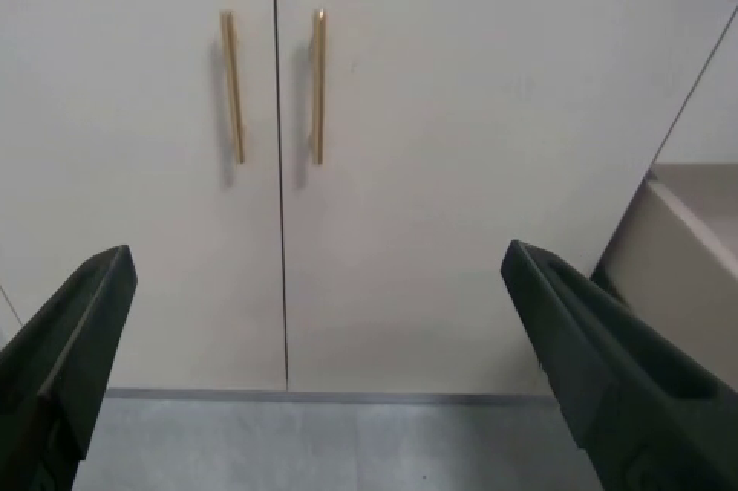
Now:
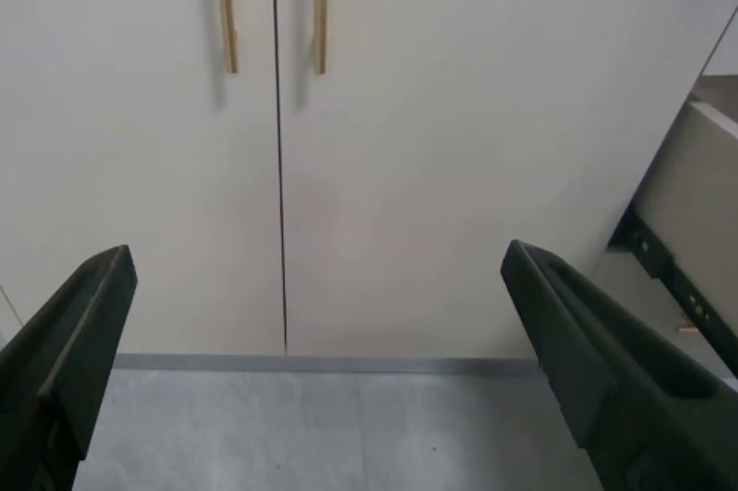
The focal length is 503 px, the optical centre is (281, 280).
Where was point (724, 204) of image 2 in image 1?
[677, 276]
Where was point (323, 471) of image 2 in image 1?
out of view
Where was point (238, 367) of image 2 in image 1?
[242, 397]
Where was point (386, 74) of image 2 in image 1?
[377, 159]
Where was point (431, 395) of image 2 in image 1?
[422, 425]
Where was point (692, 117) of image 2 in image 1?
[648, 195]
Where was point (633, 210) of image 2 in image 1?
[603, 268]
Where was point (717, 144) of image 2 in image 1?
[671, 222]
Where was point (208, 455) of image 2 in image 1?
[215, 482]
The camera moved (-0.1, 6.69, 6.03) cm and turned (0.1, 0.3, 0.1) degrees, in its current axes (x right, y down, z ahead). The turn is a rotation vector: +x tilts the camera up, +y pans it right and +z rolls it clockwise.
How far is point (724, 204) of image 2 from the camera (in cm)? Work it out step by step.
Match in image 1: (677, 276)
Lens distortion: too large to triangulate
Estimated depth ≈ 46.0 cm
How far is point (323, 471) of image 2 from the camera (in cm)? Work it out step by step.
Match in image 1: out of view, so can't triangulate
Estimated depth ≈ 73.1 cm
